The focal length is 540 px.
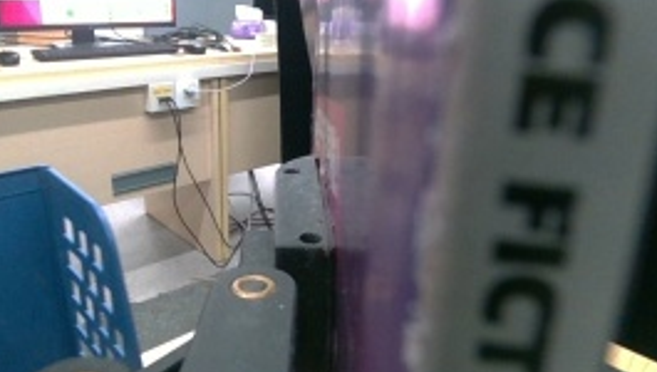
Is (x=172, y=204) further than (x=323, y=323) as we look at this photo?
Yes

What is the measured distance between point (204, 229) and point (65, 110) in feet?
2.26

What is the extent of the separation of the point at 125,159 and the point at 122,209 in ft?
2.67

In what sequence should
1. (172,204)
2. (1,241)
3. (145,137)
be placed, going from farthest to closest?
(172,204) > (145,137) > (1,241)

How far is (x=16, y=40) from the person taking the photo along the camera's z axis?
1670 mm

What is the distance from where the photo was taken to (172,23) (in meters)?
1.90

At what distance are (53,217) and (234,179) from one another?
2085mm

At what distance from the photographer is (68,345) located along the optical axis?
11.92 inches

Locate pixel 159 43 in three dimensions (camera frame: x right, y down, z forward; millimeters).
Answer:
(-577, -487, 1783)

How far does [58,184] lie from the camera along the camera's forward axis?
0.26 m

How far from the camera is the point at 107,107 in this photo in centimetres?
148.6

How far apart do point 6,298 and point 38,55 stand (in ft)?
4.80

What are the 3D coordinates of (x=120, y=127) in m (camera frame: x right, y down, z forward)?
(-0.613, -0.171, 1.533)

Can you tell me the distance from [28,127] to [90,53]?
33.0 centimetres

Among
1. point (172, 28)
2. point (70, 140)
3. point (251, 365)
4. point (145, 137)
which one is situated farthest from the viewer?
point (172, 28)

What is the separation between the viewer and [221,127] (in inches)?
70.18

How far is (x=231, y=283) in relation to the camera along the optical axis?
7.9 cm

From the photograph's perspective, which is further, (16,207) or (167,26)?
(167,26)

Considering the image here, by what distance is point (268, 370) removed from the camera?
63mm

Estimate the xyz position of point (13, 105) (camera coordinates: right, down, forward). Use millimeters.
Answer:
(-809, -206, 1311)

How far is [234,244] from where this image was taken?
206.4 cm

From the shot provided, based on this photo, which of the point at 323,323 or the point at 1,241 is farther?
the point at 1,241

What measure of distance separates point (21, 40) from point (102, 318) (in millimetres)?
1770
